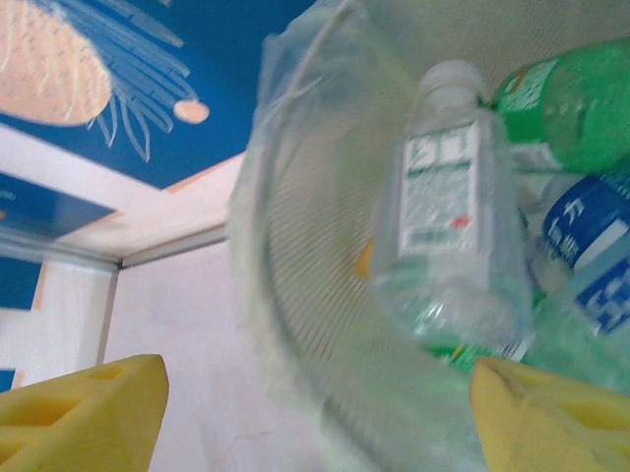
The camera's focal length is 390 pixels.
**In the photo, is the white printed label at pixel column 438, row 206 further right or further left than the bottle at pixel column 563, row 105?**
Left

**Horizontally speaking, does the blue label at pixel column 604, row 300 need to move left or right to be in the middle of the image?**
Left

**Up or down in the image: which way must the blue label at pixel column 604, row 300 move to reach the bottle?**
Up

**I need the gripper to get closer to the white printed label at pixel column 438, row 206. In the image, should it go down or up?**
Up

